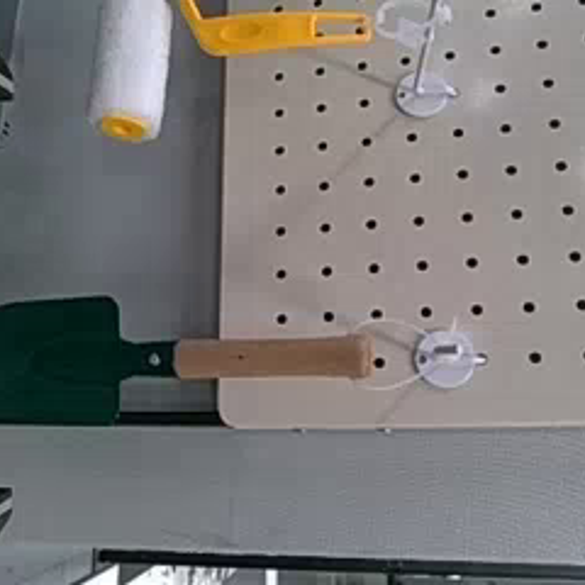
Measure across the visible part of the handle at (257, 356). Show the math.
Physical size ~ 8.7 cm
Edges: (176, 358), (371, 355)
Apparent size = sqrt((371 - 176)**2 + (358 - 355)**2) = 195 px
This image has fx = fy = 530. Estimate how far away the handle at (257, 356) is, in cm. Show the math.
Distance from the camera = focal length * physical size / apparent size = 530 * 8.7 / 195 = 23.6 cm
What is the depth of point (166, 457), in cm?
34.9
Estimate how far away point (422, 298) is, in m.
0.316
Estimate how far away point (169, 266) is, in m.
0.382
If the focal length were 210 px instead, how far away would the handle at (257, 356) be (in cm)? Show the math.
Distance from the camera = focal length * physical size / apparent size = 210 * 8.7 / 195 = 9.4 cm
